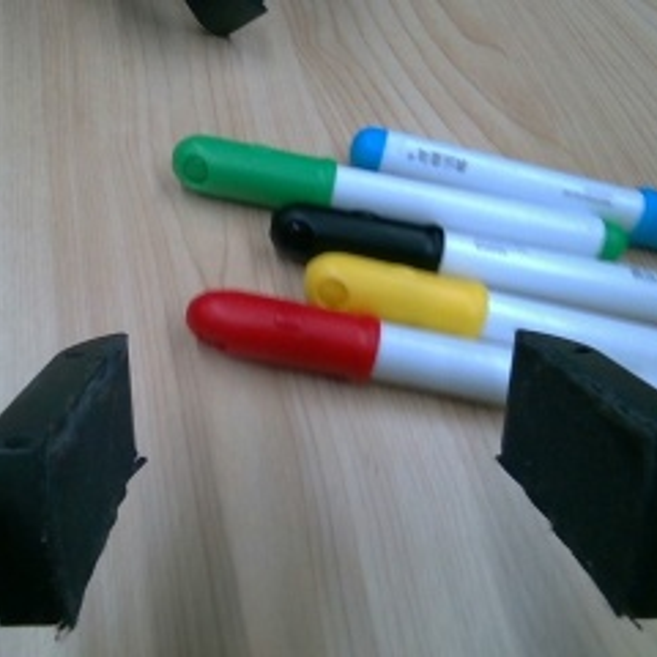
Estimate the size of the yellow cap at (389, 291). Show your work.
Actual size ~ 4.6 cm
Edge pixels: (309, 275), (485, 312)
Size in pixels = sqrt((485 - 309)**2 + (312 - 275)**2) = 180 px
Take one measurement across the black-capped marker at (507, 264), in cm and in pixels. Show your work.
Actual size ~ 1.3 cm
Edge pixels: (503, 289), (511, 243)
Size in pixels = sqrt((511 - 503)**2 + (289 - 243)**2) = 47 px
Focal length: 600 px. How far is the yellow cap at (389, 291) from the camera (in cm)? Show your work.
Depth = focal length * actual size / size in pixels = 600 * 4.6 / 180 = 15.3 cm
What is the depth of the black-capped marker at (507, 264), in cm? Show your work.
Depth = focal length * actual size / size in pixels = 600 * 1.3 / 47 = 16.6 cm
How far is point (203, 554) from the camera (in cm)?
13.1
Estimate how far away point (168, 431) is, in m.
0.143
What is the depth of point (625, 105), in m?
0.226
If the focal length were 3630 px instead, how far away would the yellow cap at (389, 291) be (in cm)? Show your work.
Depth = focal length * actual size / size in pixels = 3630 * 4.6 / 180 = 92.8 cm
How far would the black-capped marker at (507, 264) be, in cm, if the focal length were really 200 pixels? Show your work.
Depth = focal length * actual size / size in pixels = 200 * 1.3 / 47 = 5.5 cm
